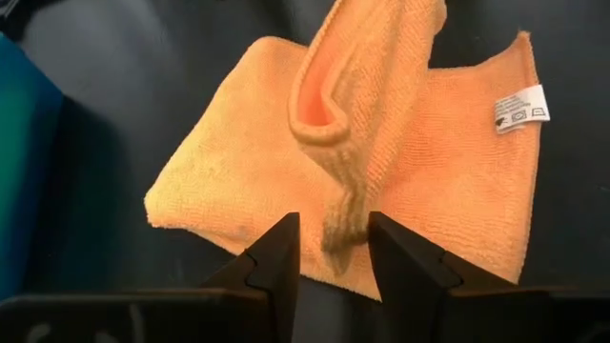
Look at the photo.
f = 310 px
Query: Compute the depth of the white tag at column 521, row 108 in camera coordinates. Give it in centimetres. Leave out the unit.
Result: 15.4
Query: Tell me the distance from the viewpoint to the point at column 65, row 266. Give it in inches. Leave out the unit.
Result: 8.3
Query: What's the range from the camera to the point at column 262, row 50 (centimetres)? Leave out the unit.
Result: 20.9
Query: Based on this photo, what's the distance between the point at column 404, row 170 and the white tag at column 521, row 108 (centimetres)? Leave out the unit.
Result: 6.5
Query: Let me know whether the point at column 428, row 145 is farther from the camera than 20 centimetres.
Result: no
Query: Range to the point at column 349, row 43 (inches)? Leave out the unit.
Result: 5.0
